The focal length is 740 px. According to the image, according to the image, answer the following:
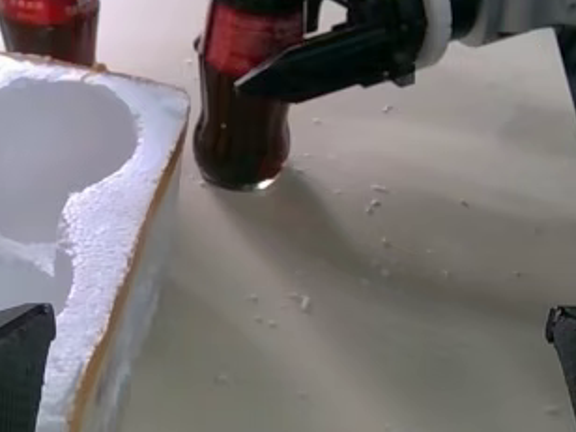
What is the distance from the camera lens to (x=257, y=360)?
330 millimetres

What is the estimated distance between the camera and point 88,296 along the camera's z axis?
0.225 meters

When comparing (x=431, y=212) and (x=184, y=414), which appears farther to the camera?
(x=431, y=212)

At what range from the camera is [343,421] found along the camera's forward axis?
312 millimetres

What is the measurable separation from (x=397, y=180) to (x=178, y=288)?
15.8cm

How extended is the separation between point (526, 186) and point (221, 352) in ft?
0.758

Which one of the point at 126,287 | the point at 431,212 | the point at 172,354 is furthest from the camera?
the point at 431,212

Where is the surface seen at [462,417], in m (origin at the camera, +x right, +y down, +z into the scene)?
(0.077, 0.090, 0.324)

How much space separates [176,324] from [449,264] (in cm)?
15.1

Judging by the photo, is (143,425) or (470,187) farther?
(470,187)

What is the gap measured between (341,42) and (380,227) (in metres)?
0.106

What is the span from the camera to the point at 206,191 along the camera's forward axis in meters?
0.412

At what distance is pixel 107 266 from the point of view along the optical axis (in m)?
0.235

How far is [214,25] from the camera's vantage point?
14.40 inches

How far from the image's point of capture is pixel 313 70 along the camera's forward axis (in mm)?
358

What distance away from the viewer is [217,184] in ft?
1.362

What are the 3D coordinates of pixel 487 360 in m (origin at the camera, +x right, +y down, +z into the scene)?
(0.094, 0.069, 0.352)

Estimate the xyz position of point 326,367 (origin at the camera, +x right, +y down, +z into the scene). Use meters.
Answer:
(0.017, 0.069, 0.333)

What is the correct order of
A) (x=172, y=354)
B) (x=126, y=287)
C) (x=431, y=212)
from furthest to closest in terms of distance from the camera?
(x=431, y=212) → (x=172, y=354) → (x=126, y=287)

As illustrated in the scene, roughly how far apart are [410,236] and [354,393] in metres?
0.114

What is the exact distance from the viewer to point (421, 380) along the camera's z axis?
33.6 centimetres

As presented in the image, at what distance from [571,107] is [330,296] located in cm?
27.3

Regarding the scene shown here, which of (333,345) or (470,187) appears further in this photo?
(470,187)
